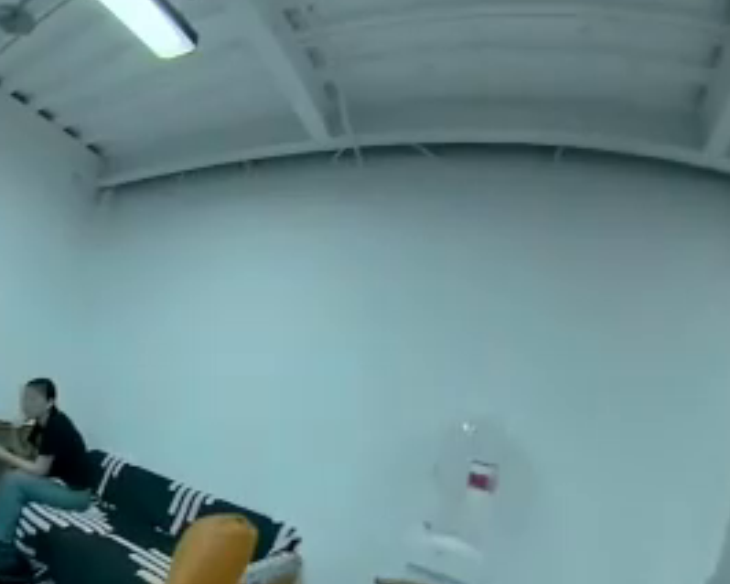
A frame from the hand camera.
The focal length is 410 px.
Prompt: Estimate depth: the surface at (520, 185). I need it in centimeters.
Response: I'd estimate 221.0 cm.

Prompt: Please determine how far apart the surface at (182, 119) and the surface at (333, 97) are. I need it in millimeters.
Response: The distance is about 959 mm.

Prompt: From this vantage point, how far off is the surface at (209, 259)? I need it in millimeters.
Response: The camera is 2459 mm from the surface at (209, 259).

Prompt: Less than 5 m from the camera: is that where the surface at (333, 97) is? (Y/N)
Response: Y

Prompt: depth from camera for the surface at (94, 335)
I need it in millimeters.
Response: Depth: 2437 mm.

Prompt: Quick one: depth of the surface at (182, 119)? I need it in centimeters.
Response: Roughly 247.8 cm.

